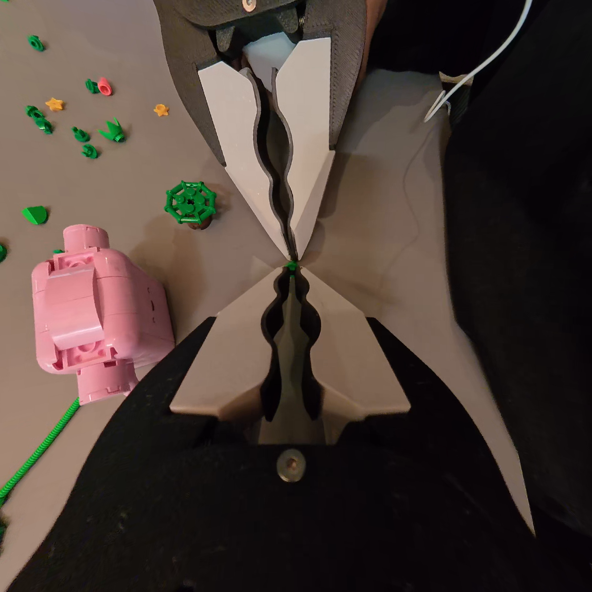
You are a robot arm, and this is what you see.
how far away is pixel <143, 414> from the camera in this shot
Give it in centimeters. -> 6.3
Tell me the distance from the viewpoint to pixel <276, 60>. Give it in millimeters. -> 124
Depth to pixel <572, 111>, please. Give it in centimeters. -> 12.2
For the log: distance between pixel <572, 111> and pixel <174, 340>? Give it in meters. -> 0.237
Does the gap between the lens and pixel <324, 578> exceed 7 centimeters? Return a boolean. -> false
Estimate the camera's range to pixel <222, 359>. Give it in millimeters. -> 79
